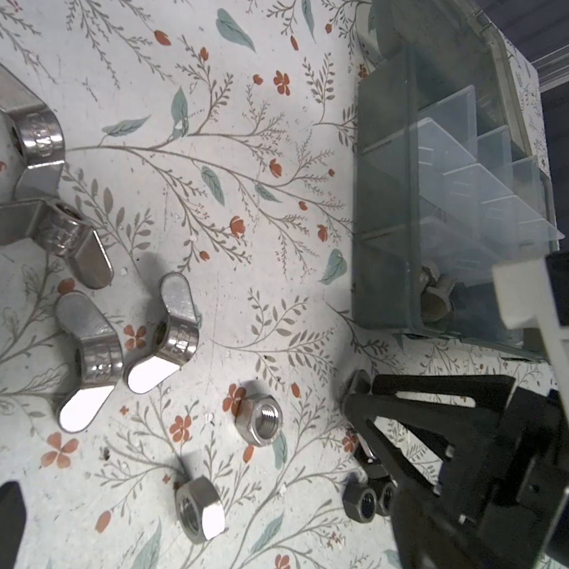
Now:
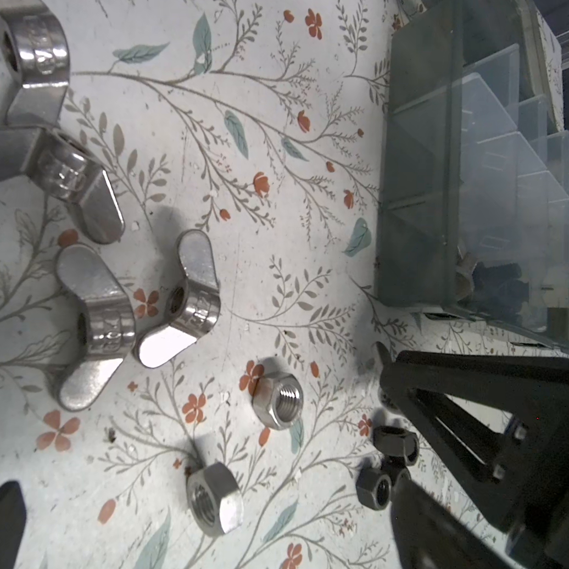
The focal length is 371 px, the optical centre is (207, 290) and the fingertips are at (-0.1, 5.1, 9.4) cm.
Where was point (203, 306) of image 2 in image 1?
[183, 338]
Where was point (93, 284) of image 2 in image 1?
[87, 324]
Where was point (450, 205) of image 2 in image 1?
[412, 236]
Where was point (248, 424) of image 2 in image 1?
[232, 442]
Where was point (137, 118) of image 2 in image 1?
[123, 181]
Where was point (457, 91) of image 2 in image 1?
[413, 134]
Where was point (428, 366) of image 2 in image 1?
[380, 395]
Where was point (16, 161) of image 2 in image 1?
[22, 228]
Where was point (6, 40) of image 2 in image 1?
[13, 132]
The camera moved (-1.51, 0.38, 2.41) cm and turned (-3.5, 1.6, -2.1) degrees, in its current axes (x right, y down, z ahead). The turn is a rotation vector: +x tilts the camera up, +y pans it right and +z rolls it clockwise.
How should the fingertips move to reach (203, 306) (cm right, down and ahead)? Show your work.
In image 1: (183, 338)
Lens distortion: small
Without the rotation = (183, 338) rotated by (3.5, -1.6, 2.1) degrees = (171, 314)
Parallax in x = 171 - 203 = -32 px
Pixels from centre = 171 - 207 = -36 px
Depth = (focal length * move right - pixels from centre * move ahead) / parallax = (371 * (-1.51) - (-36) * 2.41) / (-32) = (-560.21 - (-86.76)) / (-32) = -473.45 / (-32) = 14.8 cm
Right of the camera = (x - centre x) * depth / focal length = (203 - 207) * 14.8 / 371 = -0.2 cm
Down from the camera = (y - centre y) * depth / focal length = (306 - 290) * 14.8 / 371 = 0.6 cm
From the fingertips = (right, down, depth) - fingertips = (-0.2, 0.6, 14.8) - (-0.1, 5.1, 9.4) = (-0.1, -4.5, 5.4) cm
Would the fingertips close on that exact spot? no
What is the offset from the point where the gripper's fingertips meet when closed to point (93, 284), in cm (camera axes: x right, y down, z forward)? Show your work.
In image 1: (87, 324)
Lens distortion: small
Without the rotation = (87, 324) rotated by (3.5, -1.6, 2.1) degrees = (75, 297)
Parallax in x = 75 - 93 = -18 px
Pixels from centre = 75 - 207 = -132 px
Depth = (focal length * move right - pixels from centre * move ahead) / parallax = (371 * (-1.51) - (-132) * 2.41) / (-18) = (-560.21 - (-318.12)) / (-18) = -242.09 / (-18) = 13.4 cm
Right of the camera = (x - centre x) * depth / focal length = (93 - 207) * 13.4 / 371 = -4.1 cm
Down from the camera = (y - centre y) * depth / focal length = (284 - 290) * 13.4 / 371 = -0.2 cm
From the fingertips = (right, down, depth) - fingertips = (-4.1, -0.2, 13.4) - (-0.1, 5.1, 9.4) = (-4.0, -5.3, 4.0) cm
Would the fingertips close on that exact spot? no
